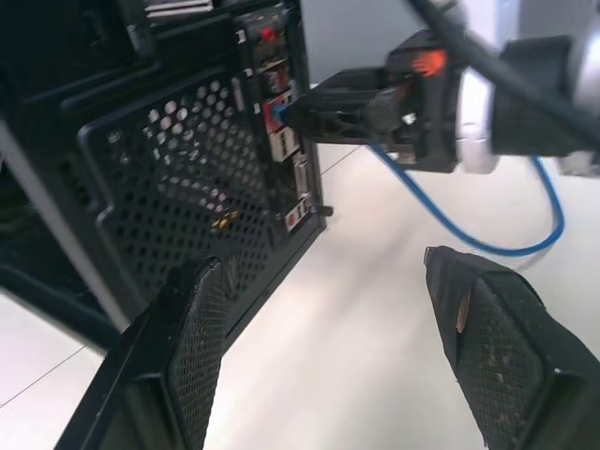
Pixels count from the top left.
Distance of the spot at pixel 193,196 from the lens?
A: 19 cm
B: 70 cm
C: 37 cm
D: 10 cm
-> A
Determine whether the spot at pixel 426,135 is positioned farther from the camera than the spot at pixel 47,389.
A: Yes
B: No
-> B
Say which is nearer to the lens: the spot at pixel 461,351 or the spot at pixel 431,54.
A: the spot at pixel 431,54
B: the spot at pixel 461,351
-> B
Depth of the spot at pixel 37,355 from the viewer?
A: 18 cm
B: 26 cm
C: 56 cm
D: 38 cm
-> B
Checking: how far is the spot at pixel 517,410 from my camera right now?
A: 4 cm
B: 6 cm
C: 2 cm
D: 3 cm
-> B
